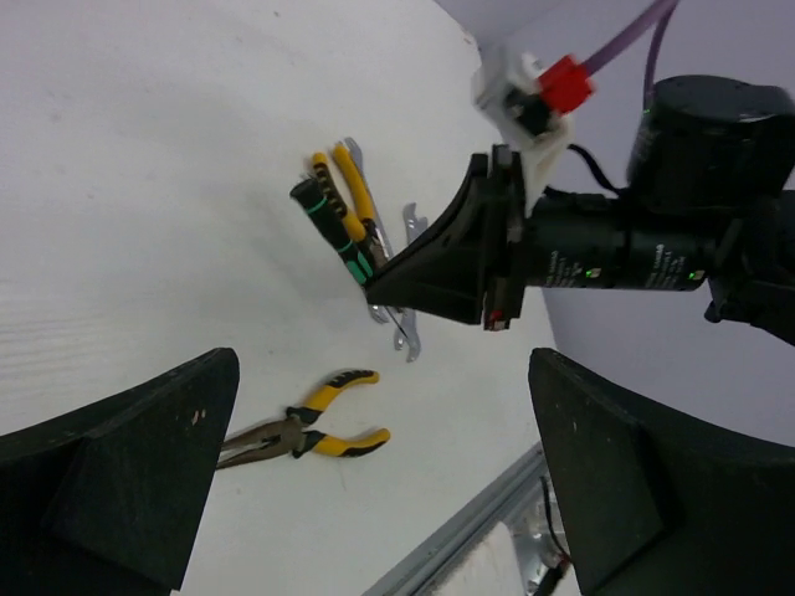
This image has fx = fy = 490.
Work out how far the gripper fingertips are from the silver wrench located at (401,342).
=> 0.314 meters, roughly.
